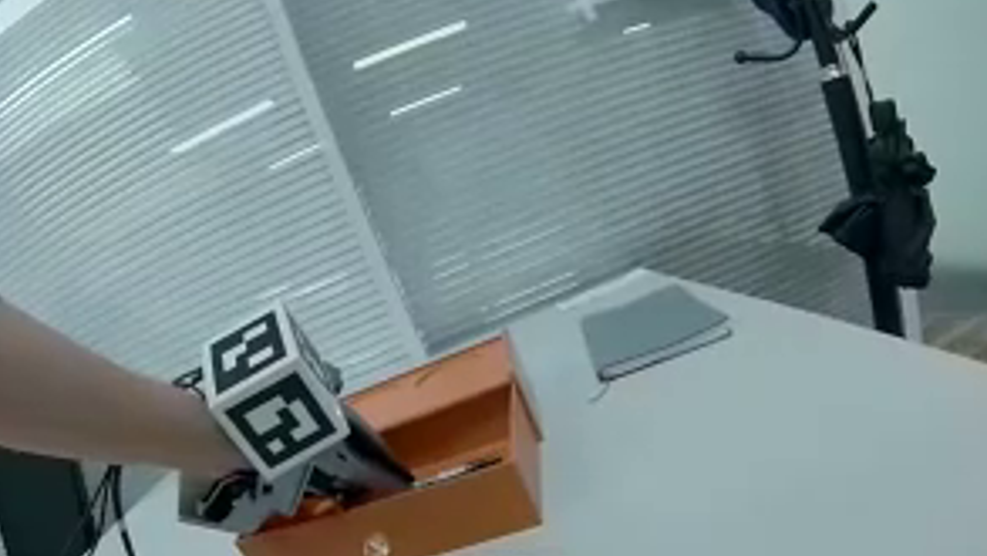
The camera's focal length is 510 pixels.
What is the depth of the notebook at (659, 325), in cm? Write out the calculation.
Actual size: about 14.9 cm
Endpoints: (591, 350), (711, 306)
Size in the image = sqrt((711 - 591)^2 + (350 - 306)^2) = 128 px
Depth = focal length * actual size / size in the image = 510 * 14.9 / 128 = 59.4 cm
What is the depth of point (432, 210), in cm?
92.9
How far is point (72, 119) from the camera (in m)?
0.81
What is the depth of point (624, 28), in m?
0.90
